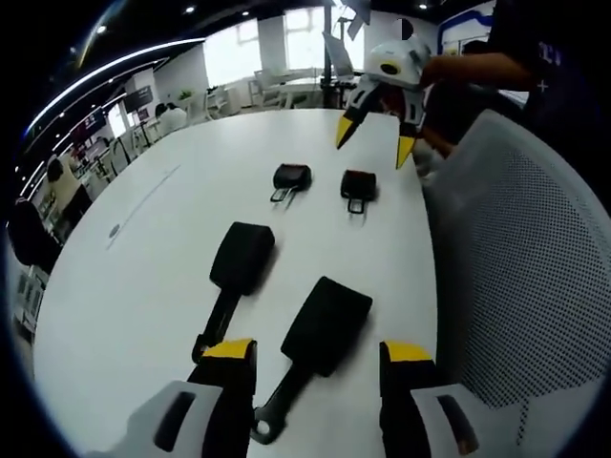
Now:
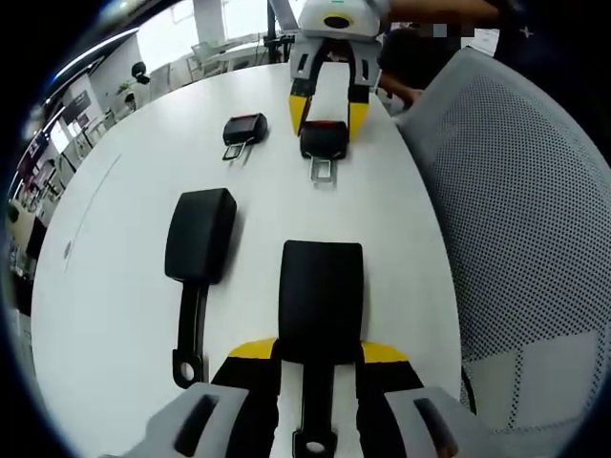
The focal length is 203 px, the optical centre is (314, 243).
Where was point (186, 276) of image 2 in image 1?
[226, 284]
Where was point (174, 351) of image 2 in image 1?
[199, 335]
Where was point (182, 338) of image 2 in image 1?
[209, 327]
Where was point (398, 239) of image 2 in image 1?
[399, 288]
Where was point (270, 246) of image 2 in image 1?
[295, 277]
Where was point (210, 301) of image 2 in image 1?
[239, 306]
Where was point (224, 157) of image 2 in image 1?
[271, 199]
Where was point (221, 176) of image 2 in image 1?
[266, 212]
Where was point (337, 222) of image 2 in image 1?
[351, 268]
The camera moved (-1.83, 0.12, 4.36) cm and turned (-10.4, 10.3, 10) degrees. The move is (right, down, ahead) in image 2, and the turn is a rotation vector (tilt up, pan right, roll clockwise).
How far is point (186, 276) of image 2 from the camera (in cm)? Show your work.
Match in image 1: (226, 284)
Lens distortion: too large to triangulate
Depth by eye ≈ 12.6 cm
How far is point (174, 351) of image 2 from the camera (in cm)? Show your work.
Match in image 1: (199, 335)
Lens distortion: too large to triangulate
Depth by eye ≈ 11.1 cm
